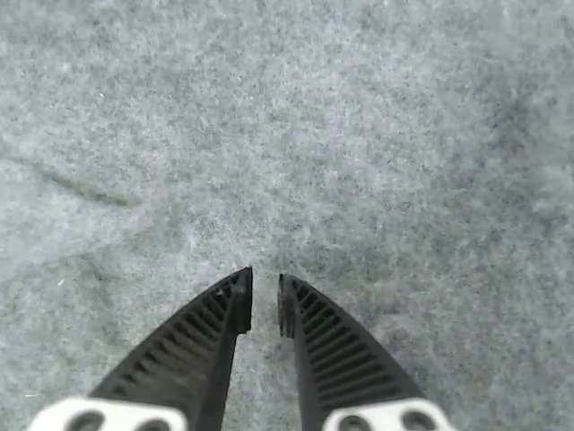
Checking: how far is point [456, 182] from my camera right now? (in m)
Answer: 0.153 metres
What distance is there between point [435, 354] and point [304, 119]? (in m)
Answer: 0.099 metres
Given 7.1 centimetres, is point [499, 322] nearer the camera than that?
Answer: No
